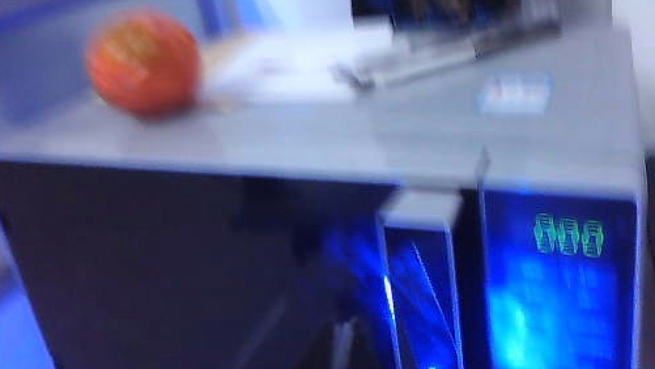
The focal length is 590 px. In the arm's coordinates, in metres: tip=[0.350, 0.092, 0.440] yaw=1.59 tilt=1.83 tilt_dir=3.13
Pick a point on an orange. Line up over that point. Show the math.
Orange: at (143, 60)
Going straight down, the gripper lands: below the picture
Offset right in the picture ~ -0.178 m
Offset up in the picture ~ 0.321 m
Picture right, in the arm's axes = (cos(yaw), sin(yaw)) = (cos(1.59), sin(1.59)) = (-0.019, 1.000)
Picture up, in the arm's axes = (-sin(yaw), cos(yaw)) = (-1.000, -0.019)
Move = offset right * picture right + offset up * picture up = -0.178 * (-0.019, 1.000) + 0.321 * (-1.000, -0.019) = (-0.318, -0.184) m
New position = tip + move = (0.350, 0.092) + (-0.318, -0.184) = (0.032, -0.092) m
Distance to move = sqrt((-0.318)**2 + (-0.184)**2) = 0.367 m
Lined up already (within 0.02 m)? 0.367 >= 0.02, so no
